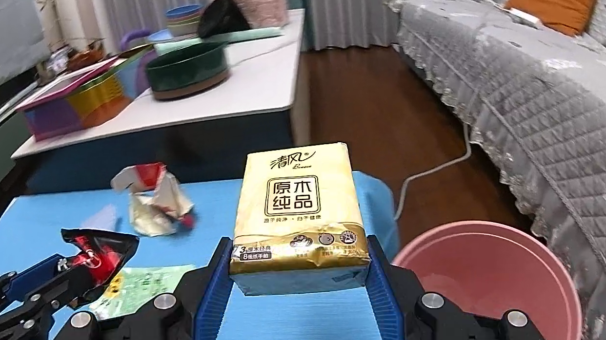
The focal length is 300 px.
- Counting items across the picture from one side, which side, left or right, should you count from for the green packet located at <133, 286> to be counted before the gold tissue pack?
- Left.
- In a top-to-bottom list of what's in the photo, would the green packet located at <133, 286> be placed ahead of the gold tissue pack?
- No.
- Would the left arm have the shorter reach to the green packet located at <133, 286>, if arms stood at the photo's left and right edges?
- Yes.
